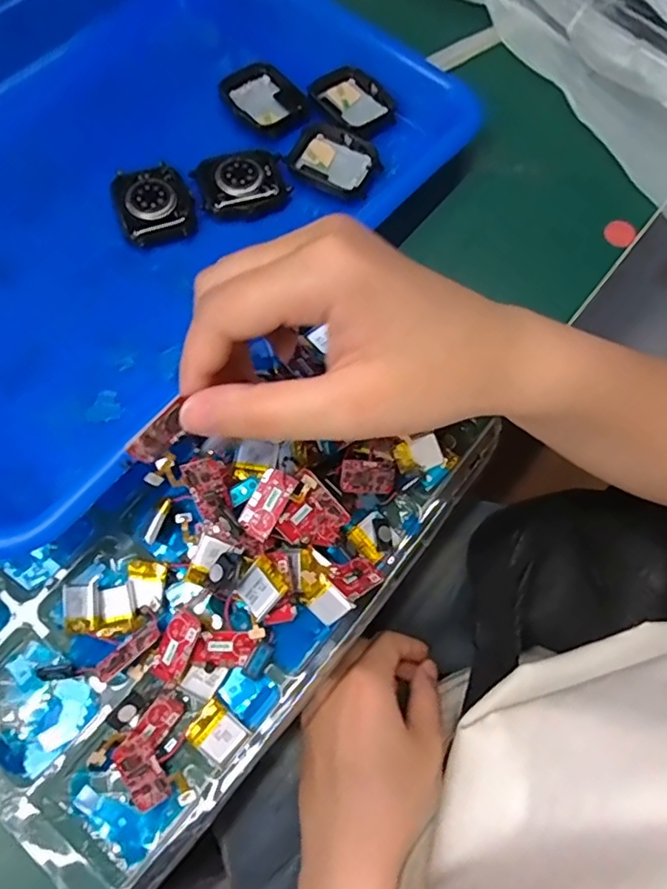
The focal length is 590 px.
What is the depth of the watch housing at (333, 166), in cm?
31.4
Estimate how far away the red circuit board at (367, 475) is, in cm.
26.1
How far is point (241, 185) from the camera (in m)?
0.298
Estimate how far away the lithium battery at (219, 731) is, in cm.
23.9
